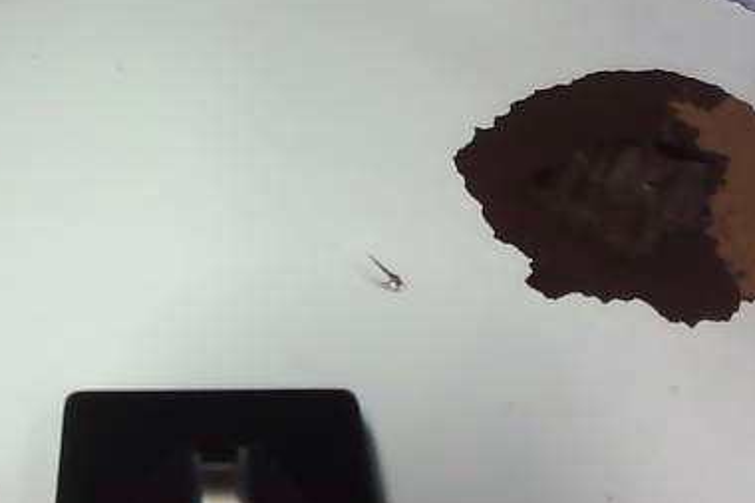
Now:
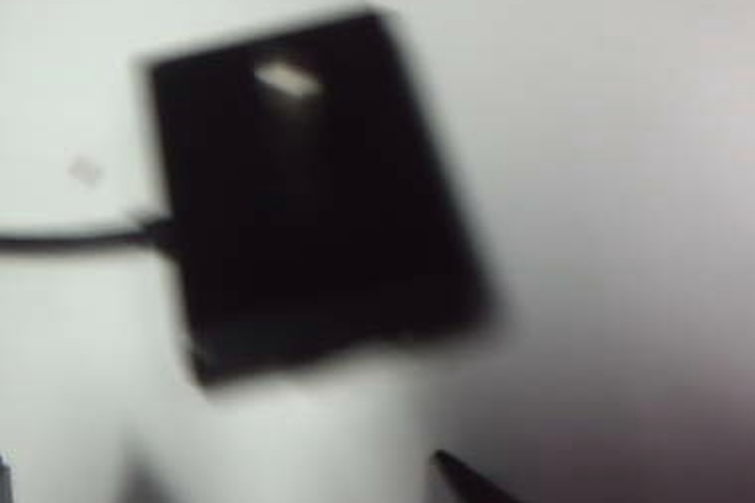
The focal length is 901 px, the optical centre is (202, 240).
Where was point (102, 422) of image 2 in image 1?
out of view
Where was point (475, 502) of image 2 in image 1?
on the gripper
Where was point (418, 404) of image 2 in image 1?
out of view
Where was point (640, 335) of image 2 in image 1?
out of view
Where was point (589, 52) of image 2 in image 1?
[562, 486]
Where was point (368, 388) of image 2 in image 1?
out of view
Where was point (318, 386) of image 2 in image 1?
out of view
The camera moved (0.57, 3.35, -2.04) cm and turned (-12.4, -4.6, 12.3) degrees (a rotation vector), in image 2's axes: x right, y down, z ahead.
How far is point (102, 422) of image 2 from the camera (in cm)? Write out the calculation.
In image 1: out of view, so can't triangulate
Depth ≈ 17.3 cm
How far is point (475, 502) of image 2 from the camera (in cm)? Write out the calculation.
In image 1: it moves with the camera, so can't triangulate
Depth ≈ 9.1 cm
